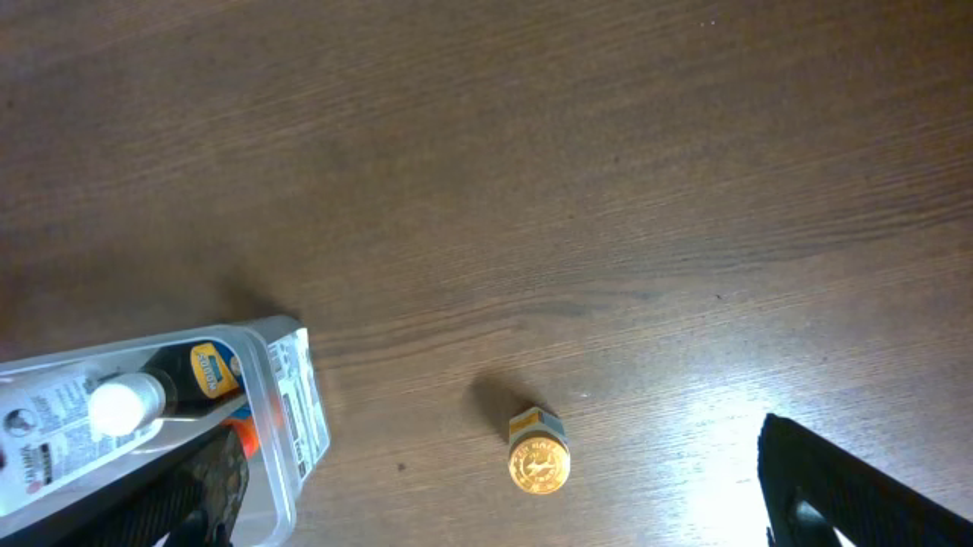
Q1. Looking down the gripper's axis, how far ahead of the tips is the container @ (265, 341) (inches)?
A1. 7

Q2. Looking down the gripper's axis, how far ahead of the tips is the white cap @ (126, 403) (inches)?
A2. 5

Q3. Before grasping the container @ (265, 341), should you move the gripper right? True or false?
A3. false

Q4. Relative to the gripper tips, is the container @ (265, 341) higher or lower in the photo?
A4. higher

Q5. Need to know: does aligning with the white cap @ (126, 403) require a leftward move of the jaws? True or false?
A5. true

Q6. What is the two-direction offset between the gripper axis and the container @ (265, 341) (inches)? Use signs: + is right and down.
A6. (-5, 3)

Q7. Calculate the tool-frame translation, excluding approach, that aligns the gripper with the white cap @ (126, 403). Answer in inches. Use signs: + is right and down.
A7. (-7, 4)

